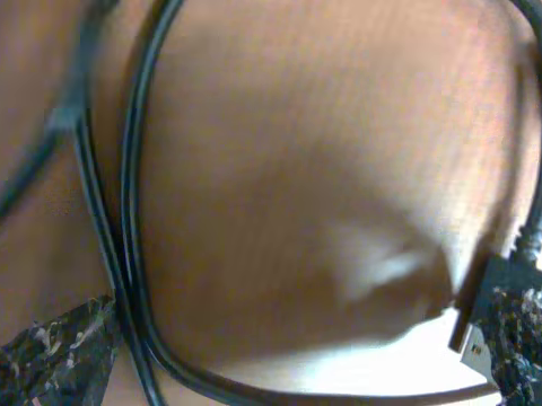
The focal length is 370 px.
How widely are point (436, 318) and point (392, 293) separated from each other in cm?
1.5

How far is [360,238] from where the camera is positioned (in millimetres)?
98

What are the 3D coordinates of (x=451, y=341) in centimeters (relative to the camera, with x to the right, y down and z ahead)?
(5.2, 4.0, 10.1)

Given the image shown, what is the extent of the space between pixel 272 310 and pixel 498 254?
0.065 m

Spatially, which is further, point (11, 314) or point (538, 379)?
point (11, 314)

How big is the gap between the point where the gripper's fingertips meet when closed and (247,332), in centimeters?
1.3

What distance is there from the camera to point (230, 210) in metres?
0.096

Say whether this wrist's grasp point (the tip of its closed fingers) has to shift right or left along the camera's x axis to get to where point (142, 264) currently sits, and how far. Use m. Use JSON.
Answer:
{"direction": "left", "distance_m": 0.039}

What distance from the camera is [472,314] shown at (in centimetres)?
10.1

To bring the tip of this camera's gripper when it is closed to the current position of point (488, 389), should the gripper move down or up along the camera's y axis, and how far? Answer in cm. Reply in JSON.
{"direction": "down", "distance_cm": 2.0}

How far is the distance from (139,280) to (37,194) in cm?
3.3

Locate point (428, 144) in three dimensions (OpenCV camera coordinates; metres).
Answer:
(0.042, -0.016, 0.096)

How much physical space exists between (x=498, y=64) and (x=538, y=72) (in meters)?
0.012

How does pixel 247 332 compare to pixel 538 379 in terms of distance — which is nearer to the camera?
pixel 538 379

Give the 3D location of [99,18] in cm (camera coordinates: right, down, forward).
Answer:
(-4.1, -4.5, 9.1)

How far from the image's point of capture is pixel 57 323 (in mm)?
81

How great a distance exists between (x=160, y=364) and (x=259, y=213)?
0.158ft

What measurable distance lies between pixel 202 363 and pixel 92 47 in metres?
0.086

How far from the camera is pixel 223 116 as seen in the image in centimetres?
9.4

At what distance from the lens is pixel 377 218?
0.320ft

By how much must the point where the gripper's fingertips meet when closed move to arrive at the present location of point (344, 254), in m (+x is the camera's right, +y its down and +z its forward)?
(0.014, -0.020, 0.003)

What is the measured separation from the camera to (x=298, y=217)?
9.7 cm

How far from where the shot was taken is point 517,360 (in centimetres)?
7.9

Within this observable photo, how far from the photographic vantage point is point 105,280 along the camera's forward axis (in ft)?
0.318
